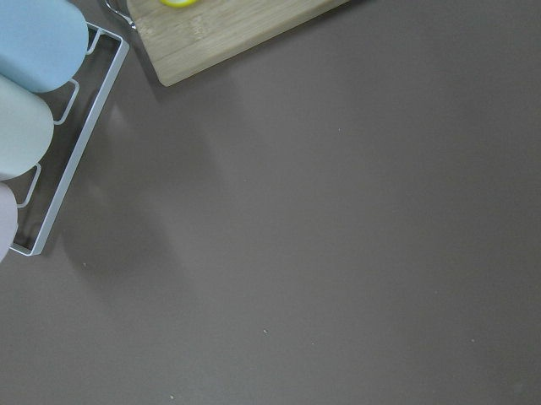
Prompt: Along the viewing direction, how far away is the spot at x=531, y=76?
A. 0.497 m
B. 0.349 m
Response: B

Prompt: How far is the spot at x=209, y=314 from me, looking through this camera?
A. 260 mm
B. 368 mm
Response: B

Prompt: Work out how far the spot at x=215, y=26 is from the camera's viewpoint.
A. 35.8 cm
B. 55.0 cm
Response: A

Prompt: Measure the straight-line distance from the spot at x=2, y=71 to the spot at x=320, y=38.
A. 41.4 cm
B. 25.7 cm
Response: B

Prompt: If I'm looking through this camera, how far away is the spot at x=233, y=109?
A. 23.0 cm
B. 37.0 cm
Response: B

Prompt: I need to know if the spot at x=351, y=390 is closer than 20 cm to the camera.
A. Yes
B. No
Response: B

